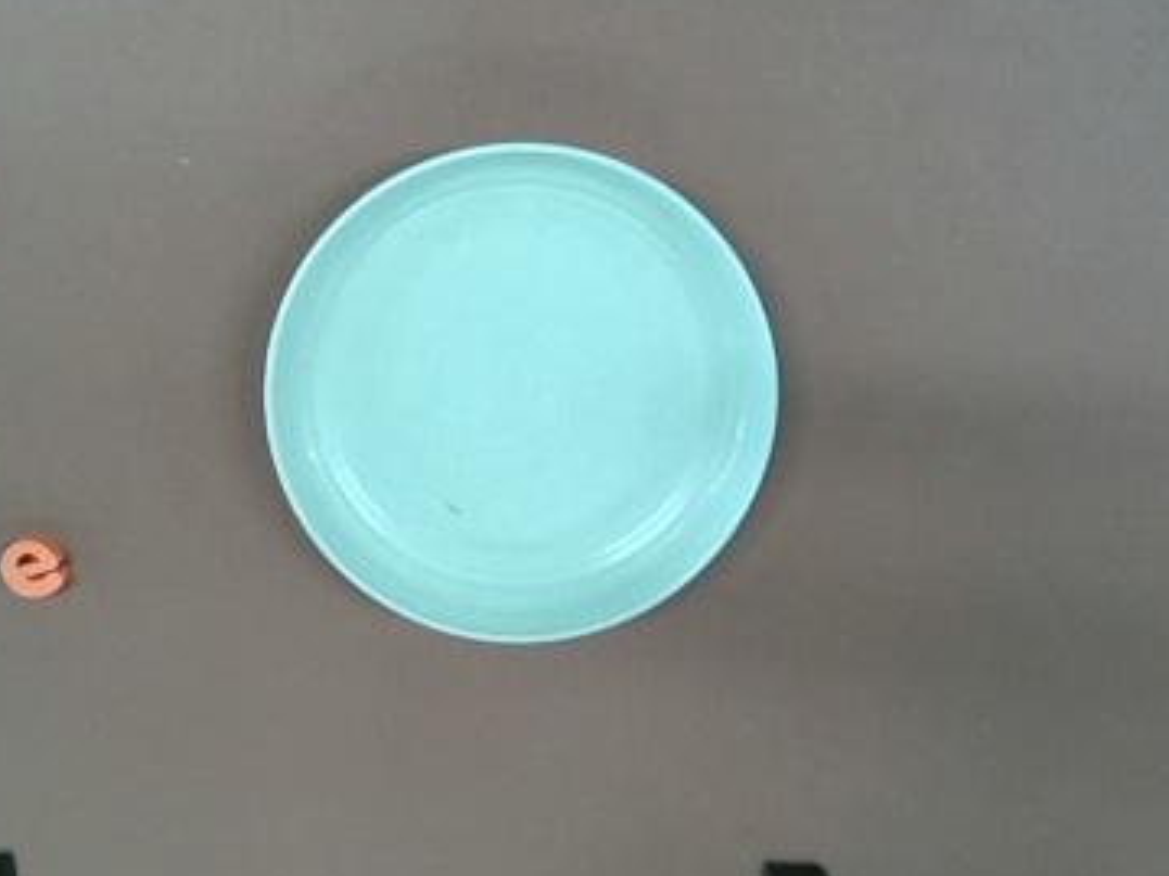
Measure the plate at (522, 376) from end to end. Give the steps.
Actual size ≈ 19.8 cm
Edges: (265, 392), (776, 392)
Apparent size = 776 - 265 = 511 px
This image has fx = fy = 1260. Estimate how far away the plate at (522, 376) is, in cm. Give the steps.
Depth = focal length × actual size / apparent size = 1260 × 19.8 / 511 = 48.8 cm
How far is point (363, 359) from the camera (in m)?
0.502
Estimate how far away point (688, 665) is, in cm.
54.1
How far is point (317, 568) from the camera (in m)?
0.534
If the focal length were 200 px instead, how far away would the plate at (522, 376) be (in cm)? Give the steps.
Depth = focal length × actual size / apparent size = 200 × 19.8 / 511 = 7.7 cm
